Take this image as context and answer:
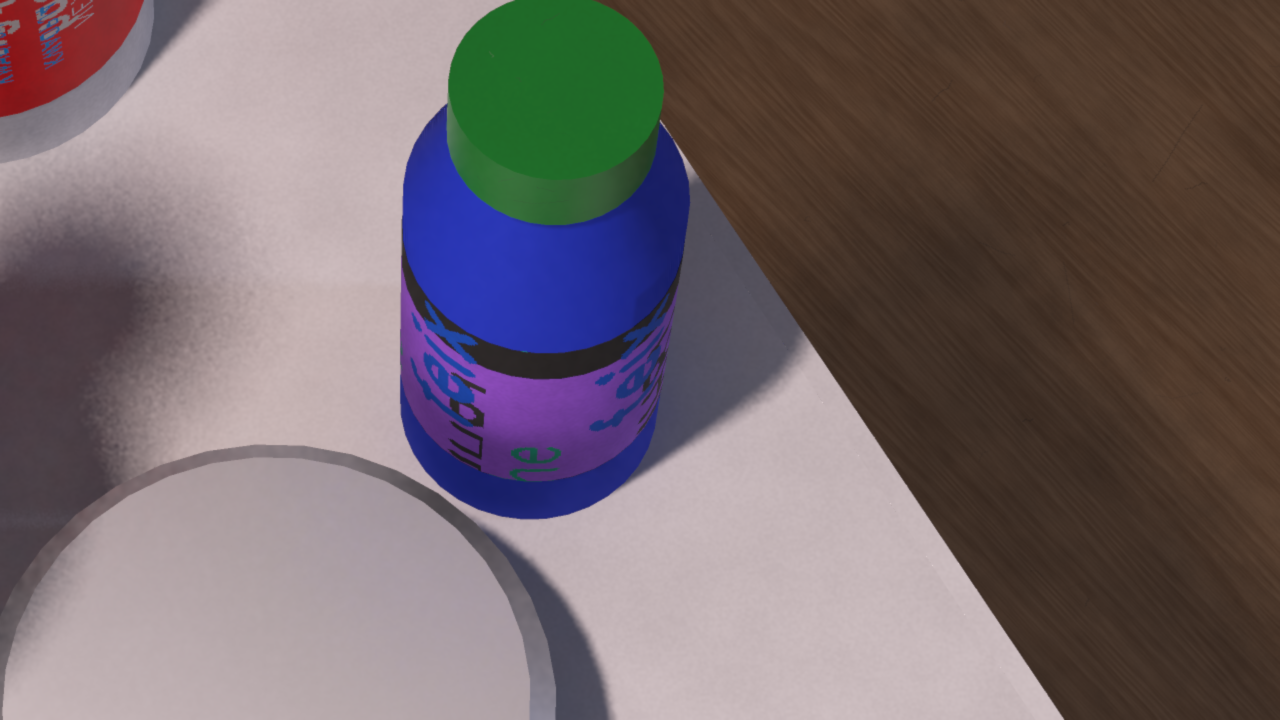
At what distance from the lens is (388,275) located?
1.995 ft

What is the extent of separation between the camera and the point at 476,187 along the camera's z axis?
51.3 centimetres

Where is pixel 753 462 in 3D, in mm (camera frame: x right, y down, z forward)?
(19, 17, 597)

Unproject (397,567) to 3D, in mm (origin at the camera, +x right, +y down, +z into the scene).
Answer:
(-36, 31, 547)

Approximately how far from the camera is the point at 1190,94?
7.141 ft

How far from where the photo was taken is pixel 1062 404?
2.08 m

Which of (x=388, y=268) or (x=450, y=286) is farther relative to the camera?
(x=388, y=268)

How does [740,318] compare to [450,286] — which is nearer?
[450,286]

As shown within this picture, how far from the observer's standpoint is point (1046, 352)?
2094 millimetres

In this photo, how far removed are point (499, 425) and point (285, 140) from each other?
84mm

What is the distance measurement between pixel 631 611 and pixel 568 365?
0.195ft

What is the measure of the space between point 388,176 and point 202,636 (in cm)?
10.7

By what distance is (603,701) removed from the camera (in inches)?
22.72

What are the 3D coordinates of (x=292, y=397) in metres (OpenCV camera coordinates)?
(-0.057, 0.006, 0.597)

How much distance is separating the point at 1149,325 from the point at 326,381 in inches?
60.86

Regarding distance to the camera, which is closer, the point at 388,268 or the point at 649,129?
the point at 649,129

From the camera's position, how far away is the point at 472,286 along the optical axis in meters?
0.53

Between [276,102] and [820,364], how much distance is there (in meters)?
0.10

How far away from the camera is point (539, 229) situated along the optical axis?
1.693 ft

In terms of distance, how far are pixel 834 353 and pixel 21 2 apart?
152.7 centimetres

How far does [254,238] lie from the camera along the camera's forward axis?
61.0 cm
